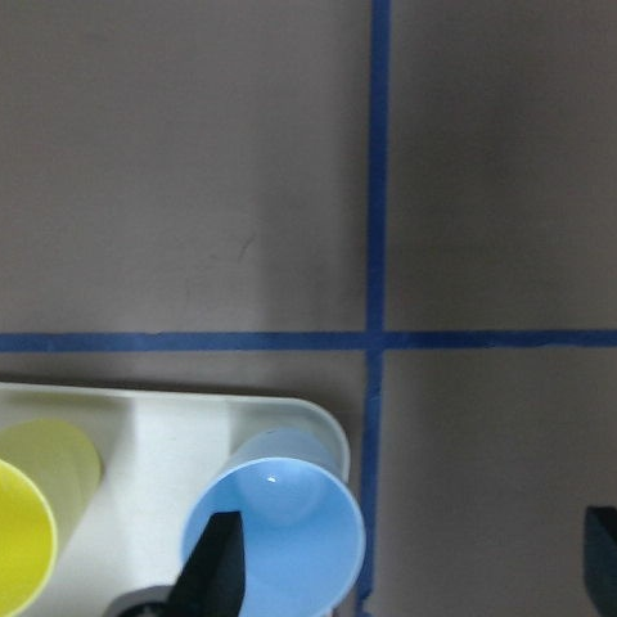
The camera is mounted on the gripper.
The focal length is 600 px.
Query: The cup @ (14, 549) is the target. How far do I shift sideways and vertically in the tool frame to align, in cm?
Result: 17.6 cm to the left, 6.7 cm down
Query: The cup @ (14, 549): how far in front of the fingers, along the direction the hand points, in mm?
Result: ~108 mm
